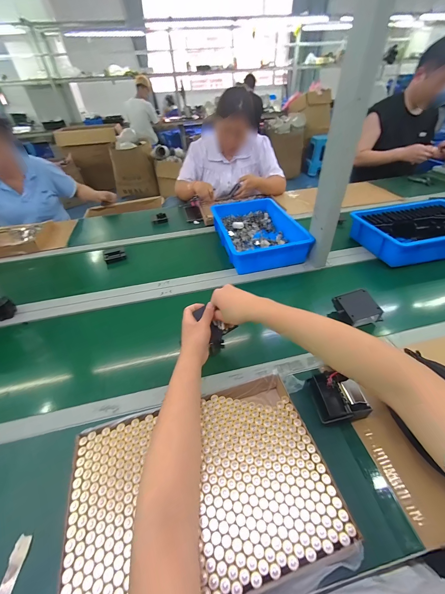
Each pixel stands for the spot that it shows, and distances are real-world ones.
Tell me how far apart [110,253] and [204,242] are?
393 mm

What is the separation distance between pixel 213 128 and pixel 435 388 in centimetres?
144.4

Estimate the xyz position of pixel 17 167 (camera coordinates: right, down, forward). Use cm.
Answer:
(-96.9, -61.4, 117.9)

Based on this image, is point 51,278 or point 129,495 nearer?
point 129,495

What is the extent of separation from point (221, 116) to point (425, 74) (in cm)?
121.3

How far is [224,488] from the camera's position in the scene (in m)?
0.370

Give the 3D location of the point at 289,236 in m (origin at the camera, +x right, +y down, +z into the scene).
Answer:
(0.266, -0.238, 0.985)

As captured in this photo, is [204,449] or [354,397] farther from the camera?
[354,397]

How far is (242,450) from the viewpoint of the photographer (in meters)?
0.405

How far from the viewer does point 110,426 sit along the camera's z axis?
1.450 ft

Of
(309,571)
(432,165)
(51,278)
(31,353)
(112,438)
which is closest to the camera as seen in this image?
(309,571)

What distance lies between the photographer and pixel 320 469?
38.1 cm

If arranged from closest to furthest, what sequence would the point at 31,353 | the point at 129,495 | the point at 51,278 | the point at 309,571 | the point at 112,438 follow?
1. the point at 309,571
2. the point at 129,495
3. the point at 112,438
4. the point at 31,353
5. the point at 51,278

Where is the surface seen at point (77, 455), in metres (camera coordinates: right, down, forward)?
(-0.238, 0.259, 0.409)

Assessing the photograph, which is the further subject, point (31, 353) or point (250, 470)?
point (31, 353)

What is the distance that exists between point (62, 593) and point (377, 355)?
1.619 ft

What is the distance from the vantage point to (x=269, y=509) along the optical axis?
349 millimetres

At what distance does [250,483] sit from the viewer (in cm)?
37.2

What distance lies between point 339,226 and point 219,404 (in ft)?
3.327

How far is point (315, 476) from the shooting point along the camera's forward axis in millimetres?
374

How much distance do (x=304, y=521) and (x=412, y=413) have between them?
0.672 ft

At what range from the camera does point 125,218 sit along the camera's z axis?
5.085 ft

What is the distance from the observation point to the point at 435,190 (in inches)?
58.46
